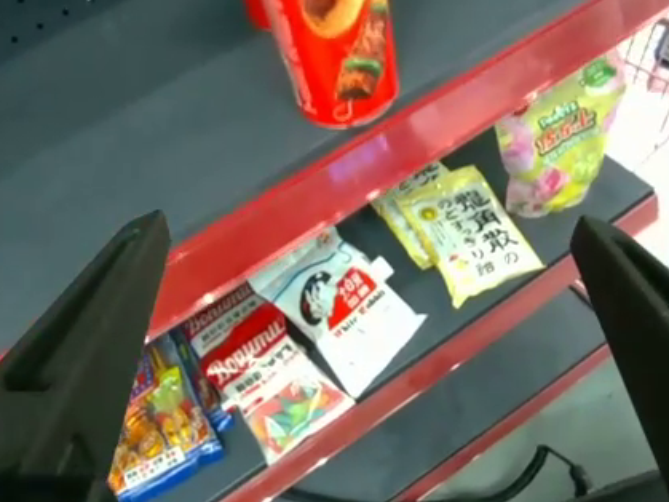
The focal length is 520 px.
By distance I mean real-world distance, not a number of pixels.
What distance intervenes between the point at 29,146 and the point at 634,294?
15.85 inches

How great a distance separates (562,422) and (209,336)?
75.7 cm

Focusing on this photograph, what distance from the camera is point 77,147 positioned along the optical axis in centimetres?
36.5

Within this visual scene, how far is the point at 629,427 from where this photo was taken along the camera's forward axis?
103.6 cm

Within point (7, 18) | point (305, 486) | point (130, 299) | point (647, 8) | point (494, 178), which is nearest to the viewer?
point (130, 299)

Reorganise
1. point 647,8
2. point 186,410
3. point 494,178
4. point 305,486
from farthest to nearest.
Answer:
point 305,486
point 494,178
point 186,410
point 647,8

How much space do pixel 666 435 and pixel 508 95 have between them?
282 mm

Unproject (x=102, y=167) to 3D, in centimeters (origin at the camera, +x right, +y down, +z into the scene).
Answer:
(-15.4, -5.5, 34.8)

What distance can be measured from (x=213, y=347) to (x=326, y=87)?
1.563 ft

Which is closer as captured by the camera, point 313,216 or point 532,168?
point 313,216

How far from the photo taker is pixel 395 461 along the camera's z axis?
3.169 feet

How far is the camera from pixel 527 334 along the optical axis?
104.2cm

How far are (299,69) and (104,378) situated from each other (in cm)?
23.0

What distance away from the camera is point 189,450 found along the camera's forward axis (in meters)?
0.618

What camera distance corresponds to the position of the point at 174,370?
0.675 metres

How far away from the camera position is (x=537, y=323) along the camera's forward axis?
1.050 metres

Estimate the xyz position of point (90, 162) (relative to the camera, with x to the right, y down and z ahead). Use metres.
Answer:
(-0.165, -0.059, 0.353)

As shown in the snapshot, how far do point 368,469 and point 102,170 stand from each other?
0.799 meters

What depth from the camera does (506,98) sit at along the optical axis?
33.6cm

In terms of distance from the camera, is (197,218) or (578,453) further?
(578,453)

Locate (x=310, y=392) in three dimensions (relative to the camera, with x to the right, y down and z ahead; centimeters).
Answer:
(-2.9, 17.4, 64.0)

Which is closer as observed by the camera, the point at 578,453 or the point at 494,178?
the point at 494,178

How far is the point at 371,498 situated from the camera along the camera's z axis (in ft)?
3.090
